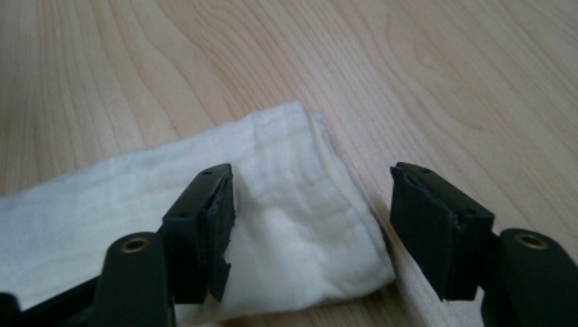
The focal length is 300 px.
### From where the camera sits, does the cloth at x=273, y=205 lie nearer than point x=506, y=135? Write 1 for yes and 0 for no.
1

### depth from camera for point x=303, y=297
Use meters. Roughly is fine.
0.10

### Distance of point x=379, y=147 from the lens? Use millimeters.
121

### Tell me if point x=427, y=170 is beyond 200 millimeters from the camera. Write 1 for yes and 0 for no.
0

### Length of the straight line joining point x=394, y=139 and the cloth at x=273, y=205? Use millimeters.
61

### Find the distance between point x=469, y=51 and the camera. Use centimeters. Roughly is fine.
14

